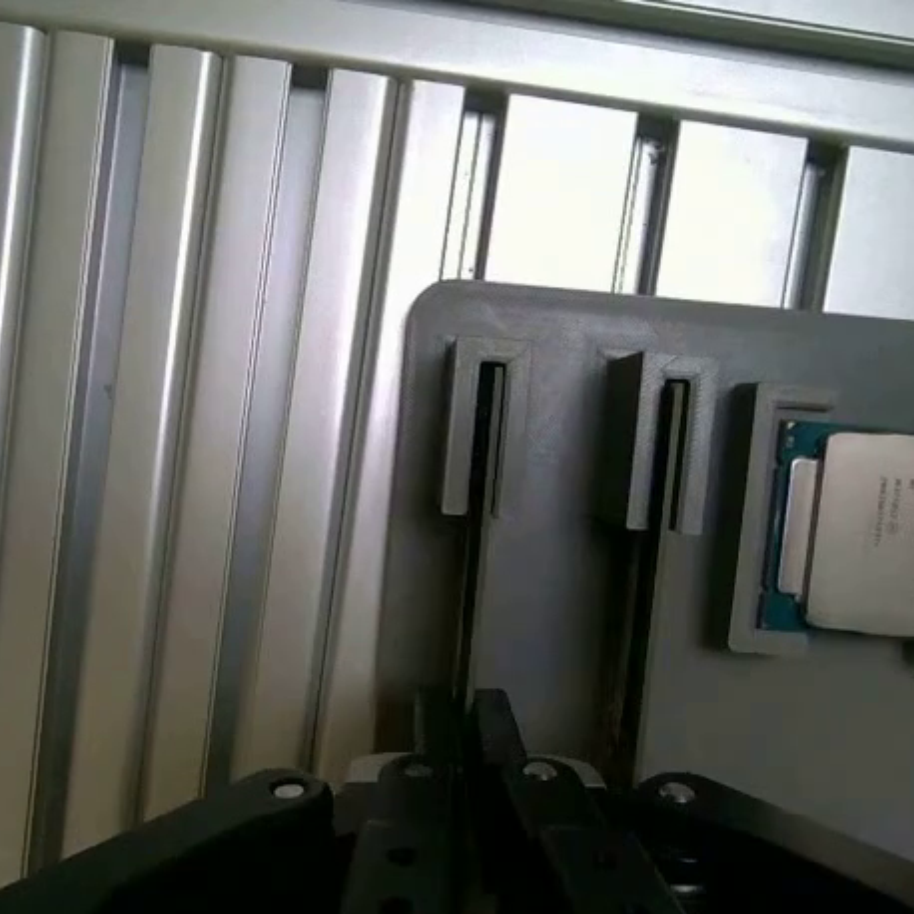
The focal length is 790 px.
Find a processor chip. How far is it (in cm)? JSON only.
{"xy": [899, 559], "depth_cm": 16.2}
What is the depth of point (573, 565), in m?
0.176
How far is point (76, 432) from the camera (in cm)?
18.1
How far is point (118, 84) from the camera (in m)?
0.177
